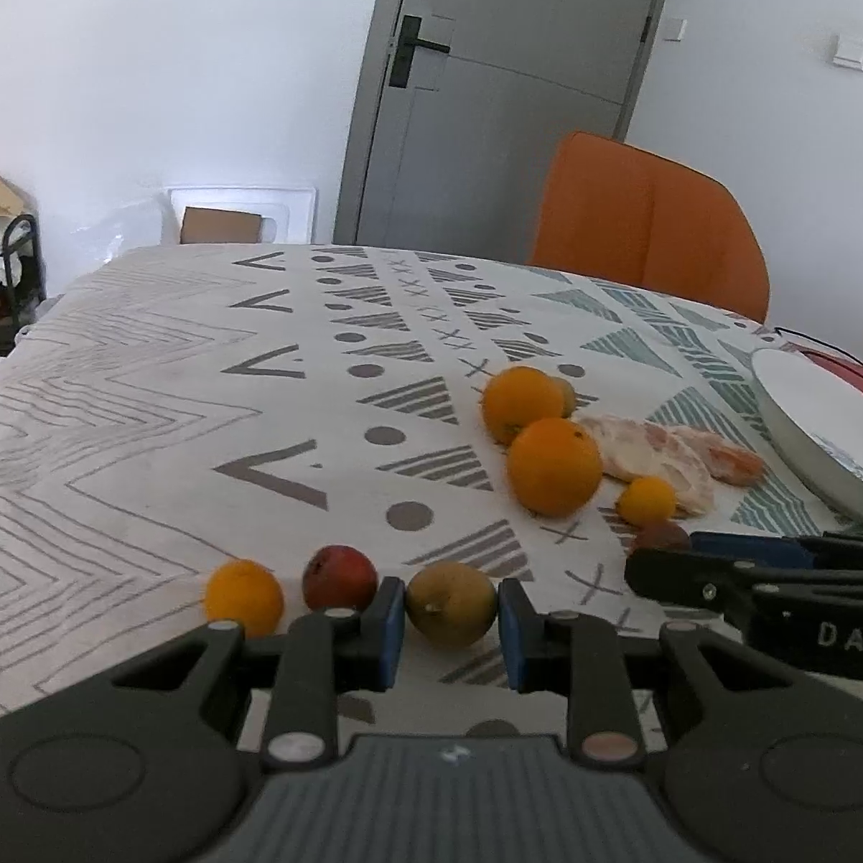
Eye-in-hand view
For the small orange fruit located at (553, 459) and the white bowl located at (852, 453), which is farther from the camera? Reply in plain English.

Of the small orange fruit located at (553, 459) and the white bowl located at (852, 453), the camera is farther from the white bowl.

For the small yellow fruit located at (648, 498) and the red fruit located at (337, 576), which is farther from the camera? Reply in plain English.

Of the small yellow fruit located at (648, 498) and the red fruit located at (337, 576), the camera is farther from the small yellow fruit.

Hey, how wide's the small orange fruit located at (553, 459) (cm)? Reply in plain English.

The physical width of the small orange fruit located at (553, 459) comes out to 4.0 cm.

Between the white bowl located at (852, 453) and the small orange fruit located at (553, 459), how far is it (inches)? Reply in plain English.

A string stretched from the small orange fruit located at (553, 459) to the white bowl located at (852, 453) would measure 12.5 in.

